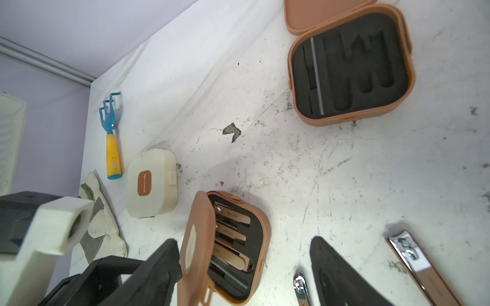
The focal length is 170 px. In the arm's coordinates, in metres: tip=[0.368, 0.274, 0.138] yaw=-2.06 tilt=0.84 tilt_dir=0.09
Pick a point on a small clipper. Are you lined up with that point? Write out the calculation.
Small clipper: at (439, 294)
Going straight down, the gripper lands at: (297, 218)
Offset right in the image ≈ 0.103 m
Offset up in the image ≈ -0.041 m
Image right, in the arm's axes = (cos(yaw), sin(yaw)) = (cos(-2.06), sin(-2.06)) = (-0.470, -0.883)
Image up, in the arm's axes = (-sin(yaw), cos(yaw)) = (0.883, -0.470)
Move = offset right × image right + offset up × image up = 0.103 × (-0.470, -0.883) + (-0.041) × (0.883, -0.470) = (-0.085, -0.072) m
Target = tip + move = (0.368, 0.274) + (-0.085, -0.072) = (0.283, 0.202) m
Length of the move = √((-0.085)² + (-0.072)²) = 0.111 m
Lined up (within 0.02 m)? 0.111 ≥ 0.02, so no
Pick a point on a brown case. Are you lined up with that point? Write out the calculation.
Brown case: at (312, 16)
Going straight down, the gripper lands at: (297, 218)
Offset right in the image ≈ 0.034 m
Offset up in the image ≈ 0.226 m
Image right, in the arm's axes = (cos(yaw), sin(yaw)) = (cos(-2.06), sin(-2.06)) = (-0.470, -0.883)
Image up, in the arm's axes = (-sin(yaw), cos(yaw)) = (0.883, -0.470)
Move = offset right × image right + offset up × image up = 0.034 × (-0.470, -0.883) + 0.226 × (0.883, -0.470) = (0.184, -0.136) m
Target = tip + move = (0.368, 0.274) + (0.184, -0.136) = (0.552, 0.138) m
Length of the move = √(0.184² + (-0.136)²) = 0.229 m
Lined up (within 0.02 m)? 0.229 ≥ 0.02, so no
